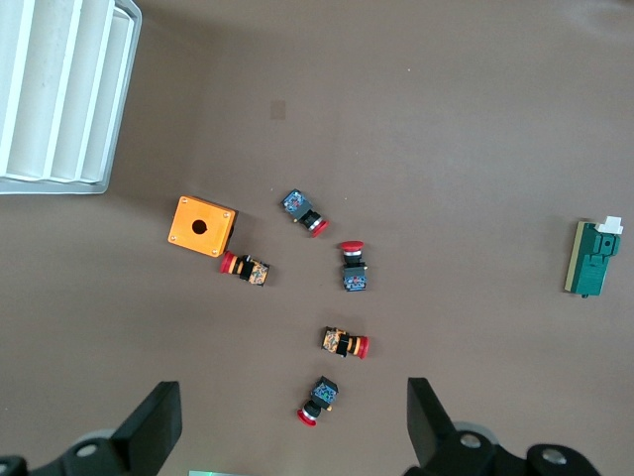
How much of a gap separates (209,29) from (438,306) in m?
0.578

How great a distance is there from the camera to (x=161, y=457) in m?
0.131

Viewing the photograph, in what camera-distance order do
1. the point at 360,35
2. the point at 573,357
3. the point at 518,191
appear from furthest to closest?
the point at 573,357
the point at 518,191
the point at 360,35

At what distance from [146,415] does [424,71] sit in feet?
2.032

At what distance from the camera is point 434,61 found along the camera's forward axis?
60.0 centimetres

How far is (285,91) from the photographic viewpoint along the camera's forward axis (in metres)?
0.601

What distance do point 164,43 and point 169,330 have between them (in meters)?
0.459

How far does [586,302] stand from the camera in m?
0.659

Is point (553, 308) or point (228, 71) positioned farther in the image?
point (553, 308)

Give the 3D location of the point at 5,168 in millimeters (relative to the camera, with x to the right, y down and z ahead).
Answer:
(-330, -78, 400)

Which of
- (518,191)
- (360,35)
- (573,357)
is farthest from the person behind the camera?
(573,357)

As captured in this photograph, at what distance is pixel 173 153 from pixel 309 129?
0.718 ft

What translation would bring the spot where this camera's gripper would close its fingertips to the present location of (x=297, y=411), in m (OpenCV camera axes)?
(-0.029, 0.233, 0.506)

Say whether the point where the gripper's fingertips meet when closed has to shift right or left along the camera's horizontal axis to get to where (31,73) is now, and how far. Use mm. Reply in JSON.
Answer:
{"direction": "left", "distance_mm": 306}

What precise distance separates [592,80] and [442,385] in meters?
0.560

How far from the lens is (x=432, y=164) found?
621mm

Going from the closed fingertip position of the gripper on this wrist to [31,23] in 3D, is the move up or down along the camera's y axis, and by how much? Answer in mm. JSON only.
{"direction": "up", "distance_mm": 294}

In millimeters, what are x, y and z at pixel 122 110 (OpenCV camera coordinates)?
(-308, -205, 593)

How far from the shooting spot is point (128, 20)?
1.811 ft

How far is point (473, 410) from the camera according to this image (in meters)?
0.680

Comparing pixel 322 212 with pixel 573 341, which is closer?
pixel 322 212

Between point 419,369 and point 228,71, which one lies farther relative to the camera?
point 419,369

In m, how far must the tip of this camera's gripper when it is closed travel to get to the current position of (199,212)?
0.444

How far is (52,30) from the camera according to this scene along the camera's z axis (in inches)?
16.87

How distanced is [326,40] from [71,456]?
0.619m

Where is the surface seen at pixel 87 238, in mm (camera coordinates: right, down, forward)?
(-379, -6, 621)

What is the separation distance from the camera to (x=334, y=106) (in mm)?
605
